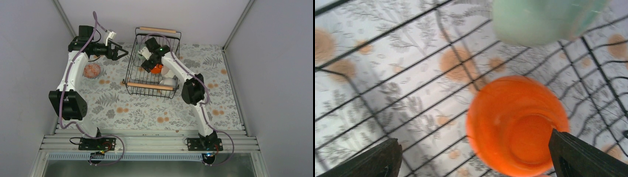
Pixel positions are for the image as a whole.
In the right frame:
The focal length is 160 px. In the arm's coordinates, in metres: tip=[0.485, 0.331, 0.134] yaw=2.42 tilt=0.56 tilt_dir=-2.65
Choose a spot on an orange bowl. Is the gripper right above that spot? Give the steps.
Orange bowl: at (516, 123)
Spot straight below the gripper: (457, 122)
Offset right in the picture ≈ 0.046 m
Offset up in the picture ≈ 0.007 m
Picture right, in the arm's axes = (cos(yaw), sin(yaw)) = (cos(2.42), sin(2.42)) = (-0.751, 0.661)
Picture up, in the arm's axes = (-sin(yaw), cos(yaw)) = (-0.661, -0.751)
Move = offset right · picture right + offset up · picture up = 0.046 · (-0.751, 0.661) + 0.007 · (-0.661, -0.751) = (-0.039, 0.025) m
Target = tip + move = (0.485, 0.331) + (-0.039, 0.025) = (0.446, 0.356) m
Distance to move = √((-0.039)² + 0.025²) = 0.046 m
Lined up (within 0.02 m)? 0.046 ≥ 0.02, so no
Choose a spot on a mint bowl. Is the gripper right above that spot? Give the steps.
Mint bowl: at (540, 20)
Spot straight below the gripper: (457, 122)
Offset right in the picture ≈ 0.064 m
Offset up in the picture ≈ 0.097 m
Picture right, in the arm's axes = (cos(yaw), sin(yaw)) = (cos(2.42), sin(2.42)) = (-0.751, 0.661)
Picture up, in the arm's axes = (-sin(yaw), cos(yaw)) = (-0.661, -0.751)
Move = offset right · picture right + offset up · picture up = 0.064 · (-0.751, 0.661) + 0.097 · (-0.661, -0.751) = (-0.112, -0.031) m
Target = tip + move = (0.485, 0.331) + (-0.112, -0.031) = (0.373, 0.300) m
Distance to move = √((-0.112)² + (-0.031)²) = 0.116 m
Lined up (within 0.02 m)? 0.116 ≥ 0.02, so no
